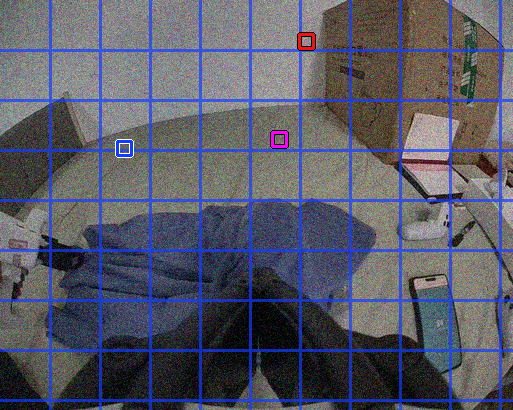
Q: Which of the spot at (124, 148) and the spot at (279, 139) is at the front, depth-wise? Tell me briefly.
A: The nearer one is the spot at (279, 139).
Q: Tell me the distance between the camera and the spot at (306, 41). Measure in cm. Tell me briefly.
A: Roughly 70.4 cm from the viewpoint.
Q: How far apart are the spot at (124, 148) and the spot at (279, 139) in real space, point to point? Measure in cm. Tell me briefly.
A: Estimated: 65.9 cm.
